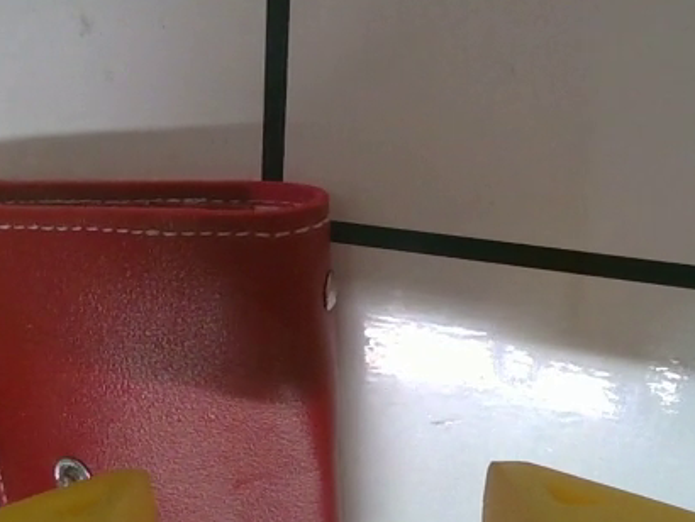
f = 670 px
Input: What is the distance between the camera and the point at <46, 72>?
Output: 119 mm
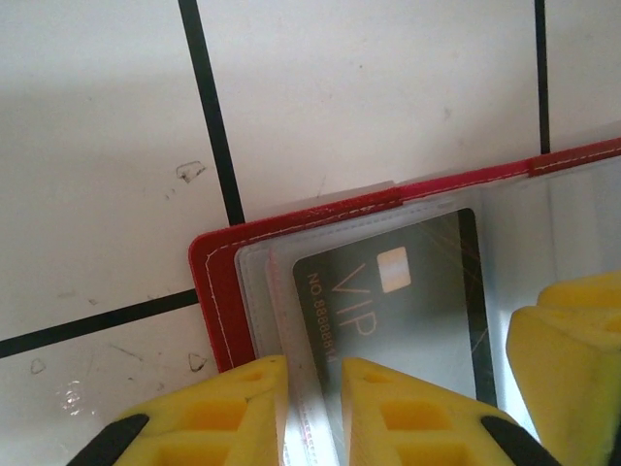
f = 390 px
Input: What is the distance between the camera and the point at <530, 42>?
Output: 112 mm
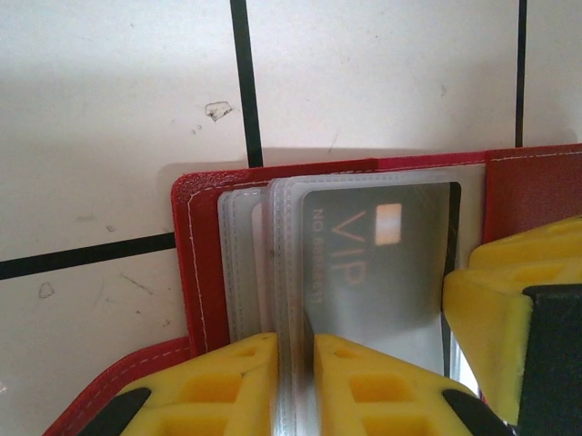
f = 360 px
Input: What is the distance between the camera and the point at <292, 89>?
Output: 94 mm
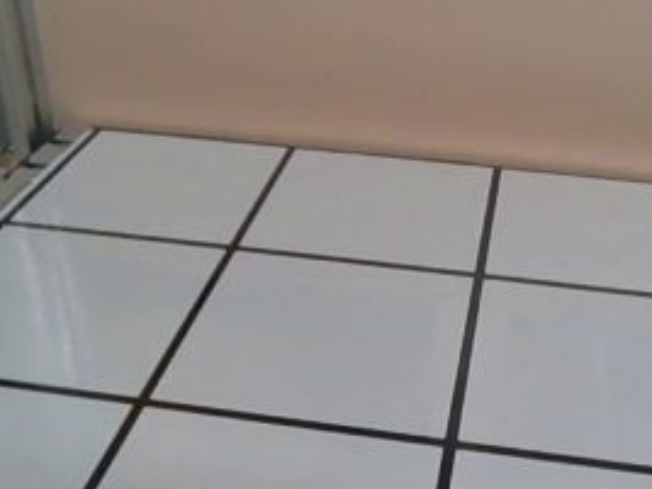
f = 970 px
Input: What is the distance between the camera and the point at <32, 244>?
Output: 401 mm
